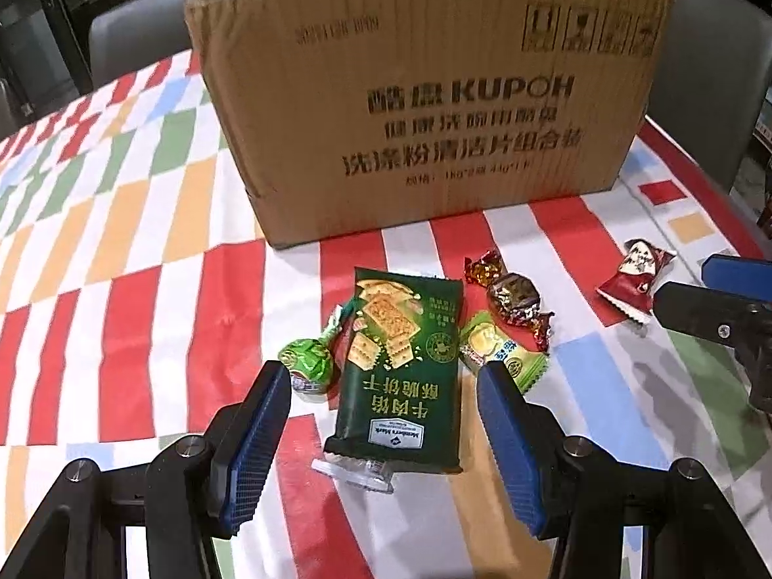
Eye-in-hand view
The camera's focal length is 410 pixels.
Q: To crop this photo so the yellow-green small packet at (497,349) is cut out but the green foil candy at (310,362) stays in, which side should be trimmed: left or right?
A: right
Q: After rotating the picture half a turn, is the brown-and-gold wrapped candy at (510,300) on the right or left of the green foil candy at (310,362)?
A: left
